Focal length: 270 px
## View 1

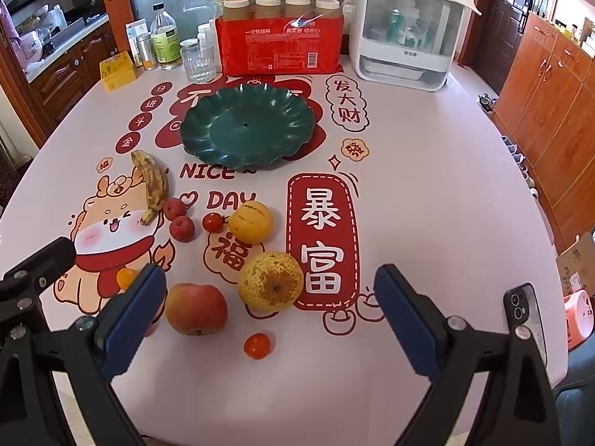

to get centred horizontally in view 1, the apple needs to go right.
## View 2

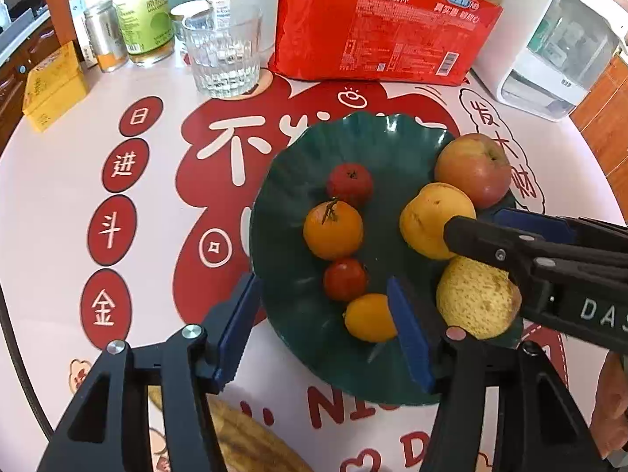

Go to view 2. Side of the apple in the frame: right.
